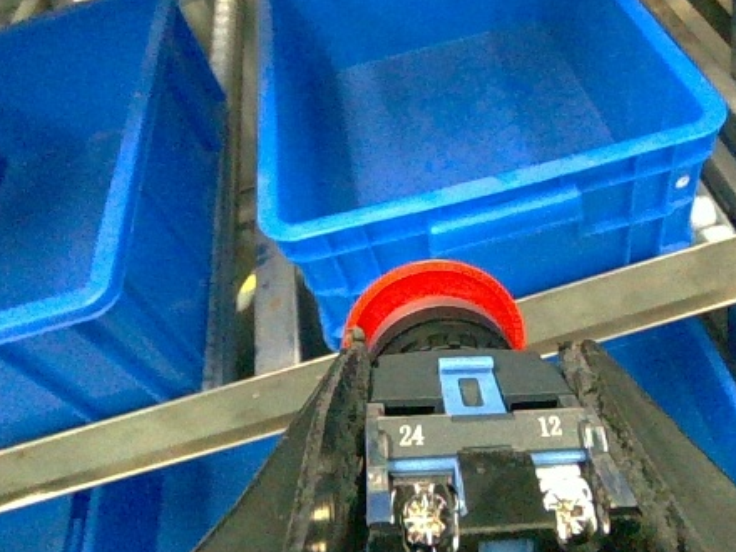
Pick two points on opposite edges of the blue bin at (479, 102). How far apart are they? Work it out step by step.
Actual span ≈ 33.5 cm
Opposite edges: (259, 163), (679, 51)
Span in the image = √((679 - 259)² + (163 - 51)²) = 435 px
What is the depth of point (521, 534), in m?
0.07
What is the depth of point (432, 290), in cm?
11.2
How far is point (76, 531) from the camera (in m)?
0.73
